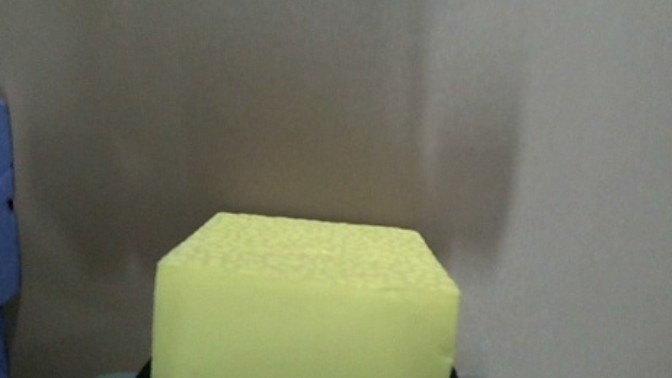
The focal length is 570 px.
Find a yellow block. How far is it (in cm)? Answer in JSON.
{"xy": [304, 346], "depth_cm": 10.8}
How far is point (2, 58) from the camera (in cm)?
16.5
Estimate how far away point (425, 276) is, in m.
0.12
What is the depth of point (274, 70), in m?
0.16
